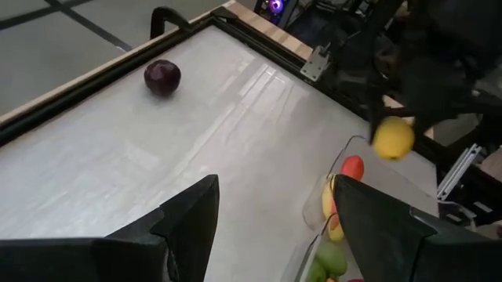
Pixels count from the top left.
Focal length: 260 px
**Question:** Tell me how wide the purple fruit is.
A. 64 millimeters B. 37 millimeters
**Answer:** A. 64 millimeters

